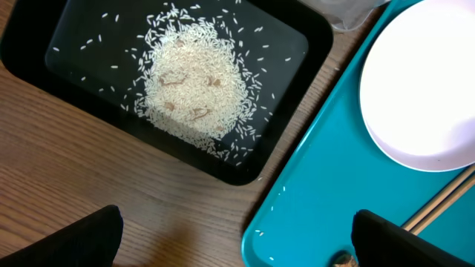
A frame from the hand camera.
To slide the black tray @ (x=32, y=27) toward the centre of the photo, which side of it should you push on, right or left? left
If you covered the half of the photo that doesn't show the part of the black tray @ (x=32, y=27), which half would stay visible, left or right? left
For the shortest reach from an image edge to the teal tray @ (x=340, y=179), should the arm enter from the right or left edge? right
